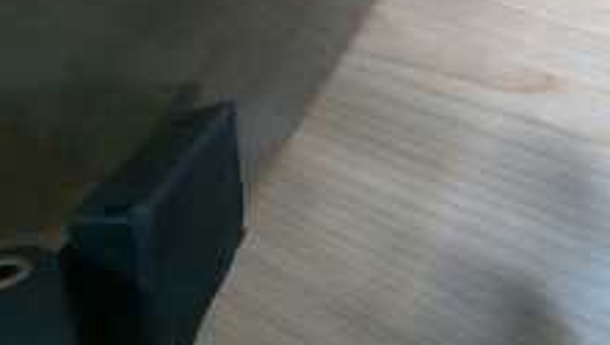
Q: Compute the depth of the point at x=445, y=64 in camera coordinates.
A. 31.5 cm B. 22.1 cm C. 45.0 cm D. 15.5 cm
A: D. 15.5 cm
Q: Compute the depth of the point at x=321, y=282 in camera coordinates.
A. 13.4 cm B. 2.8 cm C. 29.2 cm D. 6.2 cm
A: A. 13.4 cm
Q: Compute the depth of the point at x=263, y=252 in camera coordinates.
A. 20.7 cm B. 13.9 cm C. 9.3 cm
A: B. 13.9 cm
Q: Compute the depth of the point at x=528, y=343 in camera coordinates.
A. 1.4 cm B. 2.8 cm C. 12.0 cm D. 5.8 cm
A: C. 12.0 cm
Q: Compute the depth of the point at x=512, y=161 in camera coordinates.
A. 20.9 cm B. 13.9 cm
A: B. 13.9 cm
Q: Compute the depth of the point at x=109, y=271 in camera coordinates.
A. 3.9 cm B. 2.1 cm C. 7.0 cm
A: C. 7.0 cm
